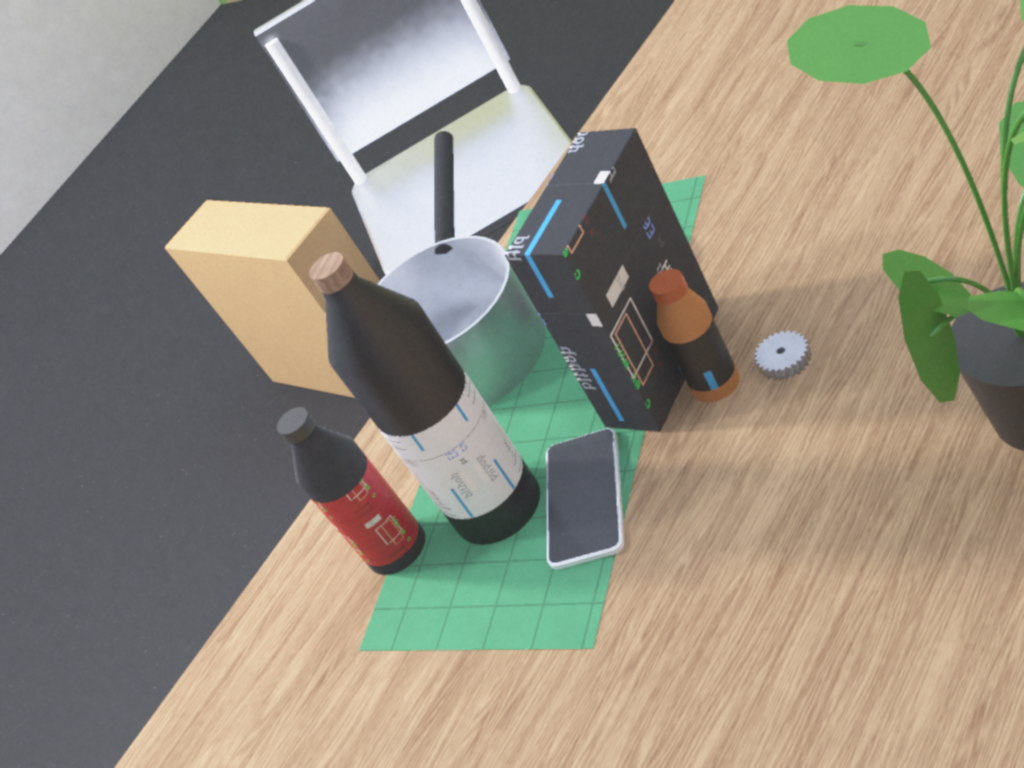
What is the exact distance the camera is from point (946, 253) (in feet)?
3.835

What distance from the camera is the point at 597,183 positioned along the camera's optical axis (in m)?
1.076

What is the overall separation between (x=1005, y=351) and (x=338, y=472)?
54.5cm

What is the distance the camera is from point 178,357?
3505mm

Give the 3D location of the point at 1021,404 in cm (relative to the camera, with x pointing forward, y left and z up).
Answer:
(93.4, -36.8, -1.5)

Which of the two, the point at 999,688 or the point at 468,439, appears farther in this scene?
the point at 468,439

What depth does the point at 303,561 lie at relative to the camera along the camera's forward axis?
4.141ft

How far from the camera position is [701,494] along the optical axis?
3.612 ft

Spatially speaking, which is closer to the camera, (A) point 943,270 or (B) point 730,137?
(A) point 943,270

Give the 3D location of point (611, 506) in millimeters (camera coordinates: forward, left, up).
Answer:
(1124, -86, -106)

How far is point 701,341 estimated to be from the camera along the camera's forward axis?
3.676 ft

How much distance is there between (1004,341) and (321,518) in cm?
67.2

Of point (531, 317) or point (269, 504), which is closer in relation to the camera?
point (531, 317)

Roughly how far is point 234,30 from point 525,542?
423.6 cm

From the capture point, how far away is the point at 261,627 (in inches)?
48.21

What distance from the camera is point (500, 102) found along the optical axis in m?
2.730

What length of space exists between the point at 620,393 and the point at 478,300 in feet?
1.018

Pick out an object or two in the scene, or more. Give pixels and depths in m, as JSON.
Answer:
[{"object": "gear", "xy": [783, 355], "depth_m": 1.152}, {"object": "box", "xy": [608, 275], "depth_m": 1.086}]
